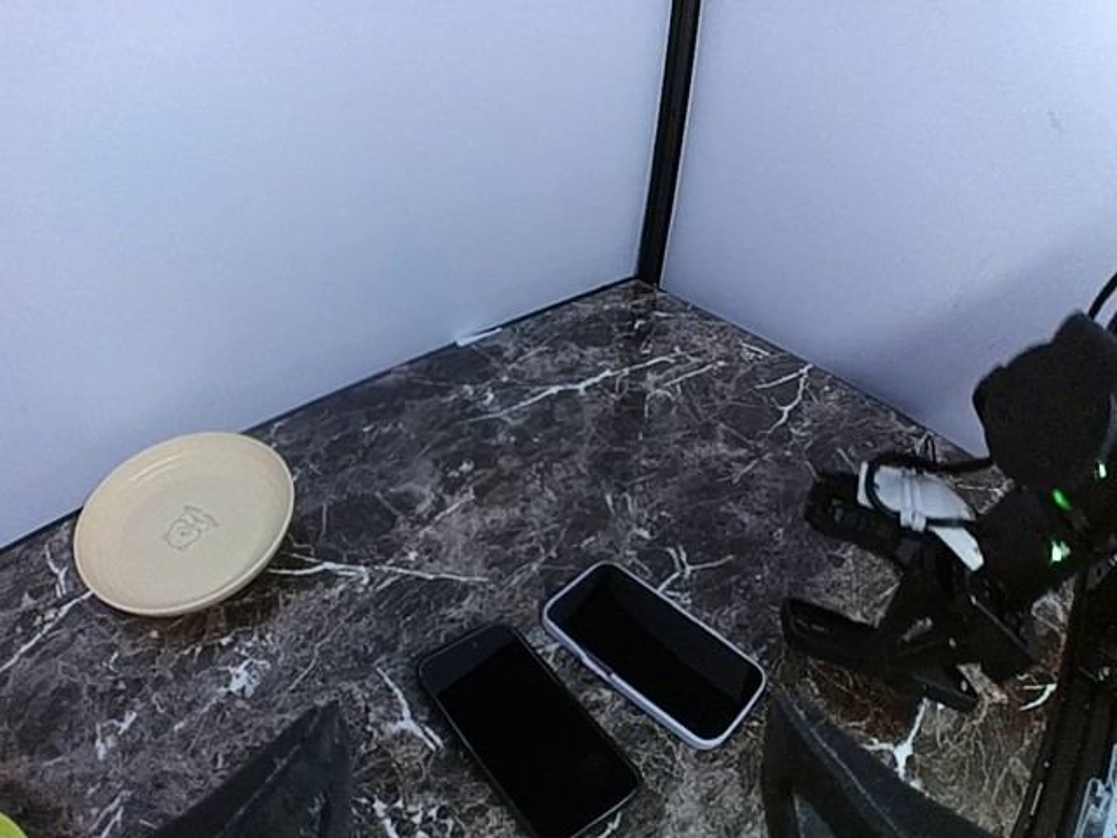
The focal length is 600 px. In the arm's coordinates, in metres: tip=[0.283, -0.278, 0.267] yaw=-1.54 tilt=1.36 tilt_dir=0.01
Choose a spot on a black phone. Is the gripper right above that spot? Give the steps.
Black phone: pixel (548, 758)
Going straight down, the gripper lands: below the picture
Gap right in the picture ≈ 0.015 m
Gap up in the picture ≈ 0.096 m
Picture right, in the arm's axes = (cos(yaw), sin(yaw)) = (cos(-1.54), sin(-1.54)) = (0.031, -1.000)
Picture up, in the arm's axes = (-sin(yaw), cos(yaw)) = (1.000, 0.031)
Move = gap right * picture right + gap up * picture up = 0.015 * (0.031, -1.000) + 0.096 * (1.000, 0.031) = (0.096, -0.012) m
New position = tip + move = (0.283, -0.278) + (0.096, -0.012) = (0.379, -0.290) m
Length of the move = sqrt(0.096^2 + (-0.012)^2) = 0.097 m
Lined up (within 0.02 m)? 0.097 >= 0.02, so no
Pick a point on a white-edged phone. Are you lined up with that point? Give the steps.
White-edged phone: pixel (669, 662)
Going straight down, the gripper lands: below the picture
Gap right in the picture ≈ 0.095 m
Gap up in the picture ≈ 0.161 m
Picture right, in the arm's axes = (cos(yaw), sin(yaw)) = (cos(-1.54), sin(-1.54)) = (0.031, -1.000)
Picture up, in the arm's axes = (-sin(yaw), cos(yaw)) = (1.000, 0.031)
Move = gap right * picture right + gap up * picture up = 0.095 * (0.031, -1.000) + 0.161 * (1.000, 0.031) = (0.164, -0.090) m
New position = tip + move = (0.283, -0.278) + (0.164, -0.090) = (0.447, -0.368) m
Length of the move = sqrt(0.164^2 + (-0.090)^2) = 0.187 m
Lined up (within 0.02 m)? 0.187 >= 0.02, so no
